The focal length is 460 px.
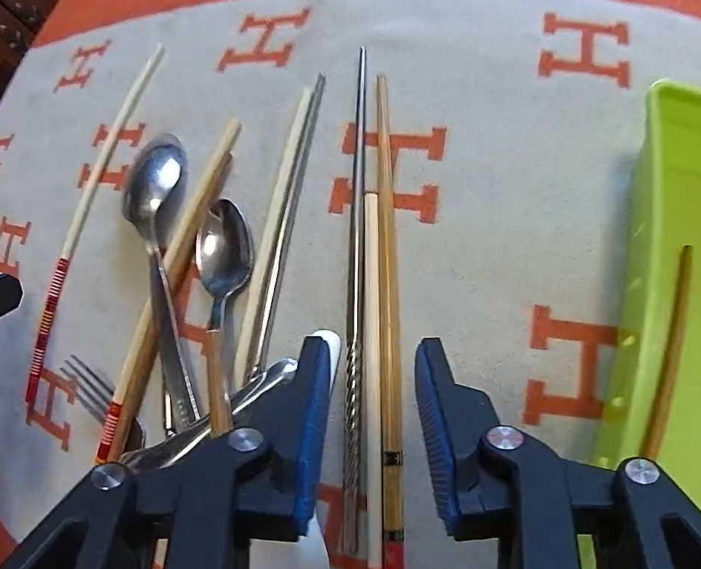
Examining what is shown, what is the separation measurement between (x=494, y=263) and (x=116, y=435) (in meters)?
0.211

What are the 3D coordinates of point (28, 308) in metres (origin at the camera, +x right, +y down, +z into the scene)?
(-0.228, 0.023, 0.266)

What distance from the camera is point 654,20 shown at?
0.629 feet

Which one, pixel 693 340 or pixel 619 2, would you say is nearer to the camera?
pixel 693 340

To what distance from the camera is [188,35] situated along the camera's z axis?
0.282m

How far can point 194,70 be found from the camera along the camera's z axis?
0.882 feet

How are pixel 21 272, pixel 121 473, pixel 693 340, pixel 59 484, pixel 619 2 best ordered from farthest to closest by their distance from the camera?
pixel 21 272 > pixel 59 484 > pixel 619 2 > pixel 693 340 > pixel 121 473

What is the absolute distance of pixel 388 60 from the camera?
23.0 centimetres

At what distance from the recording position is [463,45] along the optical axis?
22.0 centimetres

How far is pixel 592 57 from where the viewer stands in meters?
0.198

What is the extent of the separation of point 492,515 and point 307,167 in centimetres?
19.2

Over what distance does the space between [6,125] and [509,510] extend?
496 mm

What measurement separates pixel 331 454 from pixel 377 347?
5.2cm

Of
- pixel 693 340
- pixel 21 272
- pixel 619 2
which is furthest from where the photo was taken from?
pixel 21 272

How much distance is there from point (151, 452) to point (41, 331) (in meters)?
0.132

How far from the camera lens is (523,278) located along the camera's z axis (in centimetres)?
18.6

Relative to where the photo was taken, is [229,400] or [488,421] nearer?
[488,421]

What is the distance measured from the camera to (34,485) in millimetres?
235

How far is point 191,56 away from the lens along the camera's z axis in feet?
0.900

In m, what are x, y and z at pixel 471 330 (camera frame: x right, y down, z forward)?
(0.051, 0.020, 0.188)

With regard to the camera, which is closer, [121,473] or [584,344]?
[121,473]

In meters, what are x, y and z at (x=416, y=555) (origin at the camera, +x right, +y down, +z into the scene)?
(0.027, 0.118, 0.172)

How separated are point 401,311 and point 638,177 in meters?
0.120
